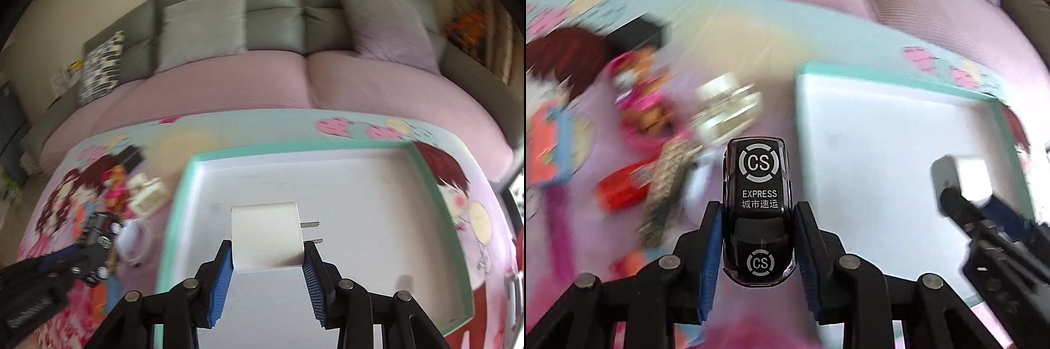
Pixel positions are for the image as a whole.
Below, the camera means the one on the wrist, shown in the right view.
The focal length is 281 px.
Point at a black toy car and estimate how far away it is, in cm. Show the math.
Position in the image: (758, 203)
Edges: (725, 214), (792, 210)
Size in pixels = √((792 - 725)² + (214 - 210)²) = 67 px
Actual size ≈ 2.7 cm
Depth = focal length · actual size / size in pixels = 281 · 2.7 / 67 = 11.3 cm
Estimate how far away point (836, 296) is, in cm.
6.7
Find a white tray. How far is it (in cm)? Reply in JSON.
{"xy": [894, 116], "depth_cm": 26.5}
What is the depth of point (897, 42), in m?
0.344
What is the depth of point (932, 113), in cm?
27.7
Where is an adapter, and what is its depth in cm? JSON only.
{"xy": [962, 176], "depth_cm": 14.3}
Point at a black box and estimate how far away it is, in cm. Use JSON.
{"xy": [639, 32], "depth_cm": 24.6}
